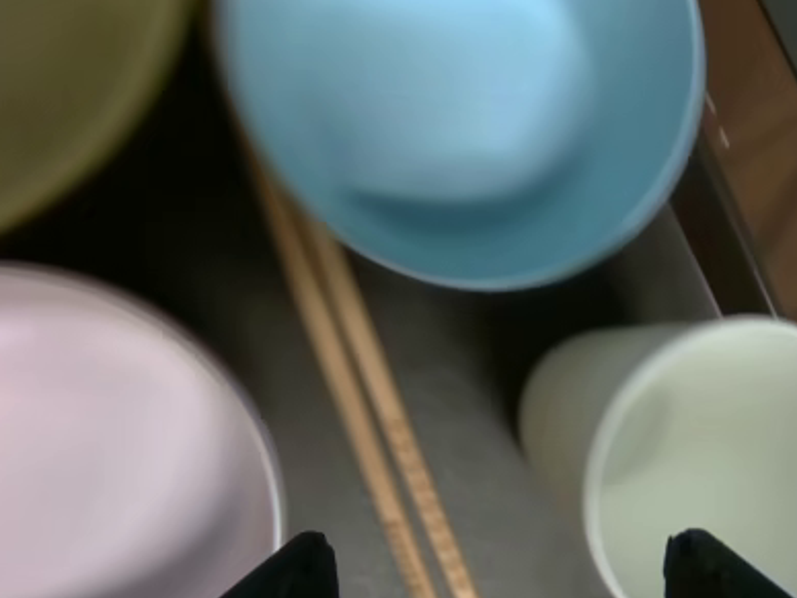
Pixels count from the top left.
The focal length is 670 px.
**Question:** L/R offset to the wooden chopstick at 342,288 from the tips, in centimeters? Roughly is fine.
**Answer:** For the wooden chopstick at 342,288: 5 centimeters to the left.

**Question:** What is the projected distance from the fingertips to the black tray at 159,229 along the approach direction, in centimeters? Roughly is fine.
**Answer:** 11 centimeters ahead.

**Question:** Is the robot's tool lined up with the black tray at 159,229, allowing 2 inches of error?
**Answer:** no

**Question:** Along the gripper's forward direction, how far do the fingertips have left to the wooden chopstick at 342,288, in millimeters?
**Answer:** The wooden chopstick at 342,288 is 113 millimeters ahead.

